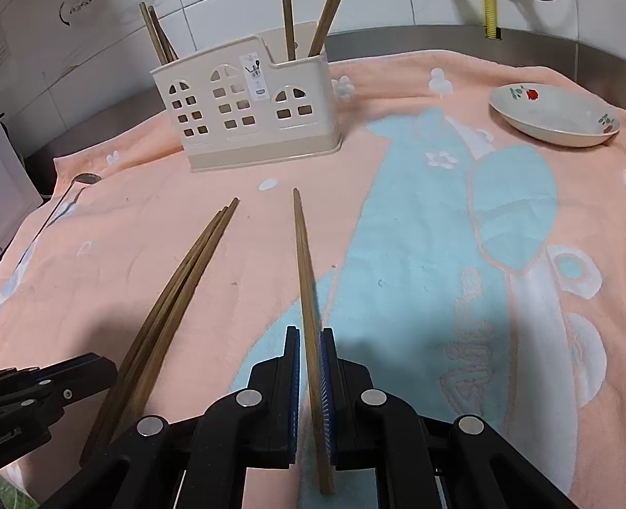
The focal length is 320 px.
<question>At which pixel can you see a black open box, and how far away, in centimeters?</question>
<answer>I can't answer that: there isn't a black open box in the photo.</answer>
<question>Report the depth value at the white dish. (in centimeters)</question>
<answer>Its depth is about 31.2 cm.</answer>
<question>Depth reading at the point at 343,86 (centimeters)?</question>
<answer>Approximately 41.0 cm.</answer>
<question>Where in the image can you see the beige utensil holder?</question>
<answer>249,108</answer>
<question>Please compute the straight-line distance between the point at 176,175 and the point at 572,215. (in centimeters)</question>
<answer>About 43.7 cm apart.</answer>
